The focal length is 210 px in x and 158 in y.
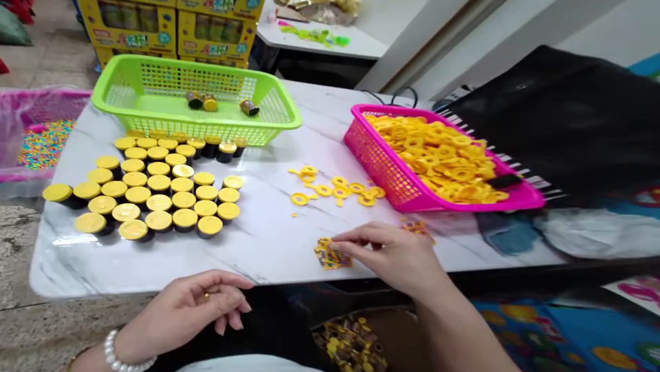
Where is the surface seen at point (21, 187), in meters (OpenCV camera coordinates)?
(-0.452, -0.006, 0.168)

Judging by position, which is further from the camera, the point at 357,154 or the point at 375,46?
the point at 375,46

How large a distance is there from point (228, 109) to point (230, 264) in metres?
0.453

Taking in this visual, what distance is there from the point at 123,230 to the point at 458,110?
0.777 meters

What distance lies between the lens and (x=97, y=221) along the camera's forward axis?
157 millimetres

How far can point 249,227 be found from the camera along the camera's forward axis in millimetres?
307

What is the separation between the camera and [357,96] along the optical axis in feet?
2.905

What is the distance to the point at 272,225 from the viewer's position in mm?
334

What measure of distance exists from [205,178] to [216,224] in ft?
0.317

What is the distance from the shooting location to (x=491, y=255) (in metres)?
0.567

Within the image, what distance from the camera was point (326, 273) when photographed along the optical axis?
0.333 m

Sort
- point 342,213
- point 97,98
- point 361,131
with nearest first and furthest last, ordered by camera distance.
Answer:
point 97,98 → point 342,213 → point 361,131

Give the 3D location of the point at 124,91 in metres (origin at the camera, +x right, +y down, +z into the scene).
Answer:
(-0.380, -0.261, 0.324)

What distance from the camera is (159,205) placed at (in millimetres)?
211

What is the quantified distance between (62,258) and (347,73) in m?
2.214

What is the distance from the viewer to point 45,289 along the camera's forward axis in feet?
0.380

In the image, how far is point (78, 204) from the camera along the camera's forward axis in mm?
177

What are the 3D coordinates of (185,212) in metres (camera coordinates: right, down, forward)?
(-0.171, 0.042, 0.226)

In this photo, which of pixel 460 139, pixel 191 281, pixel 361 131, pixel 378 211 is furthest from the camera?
pixel 460 139

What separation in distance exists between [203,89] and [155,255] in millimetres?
479

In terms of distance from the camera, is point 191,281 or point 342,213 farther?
point 342,213

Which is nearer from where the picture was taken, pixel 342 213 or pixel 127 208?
pixel 127 208

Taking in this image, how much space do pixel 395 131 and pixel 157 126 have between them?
48.3 cm
